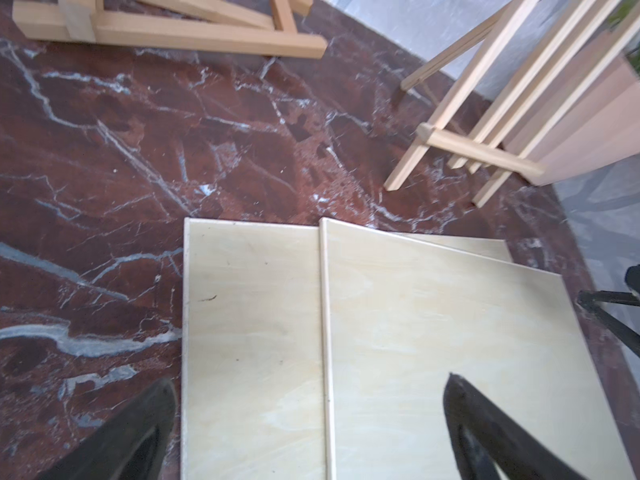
- Give the depth of point <446, 327> relative to the camera.
- Around 30.2 centimetres.
- Given point <111, 378> and point <393, 57>, return the one farther from the camera.
- It's point <393, 57>.
- I'd like the distance from the camera to point <403, 110>.
- Estimated at 43.1 centimetres.
- Where along the depth axis is point <58, 419>, counting from the camera?
- That's 14.1 centimetres.
- please estimate depth for point <625, 451>
- That's 40.2 centimetres.
- how far apart point <446, 327> and point <403, 110>
- 31.0 centimetres
- Tell me how far into the scene point <482, 226> sits, measured from the camera.
- Point <482, 226> sits about 42.9 centimetres away.
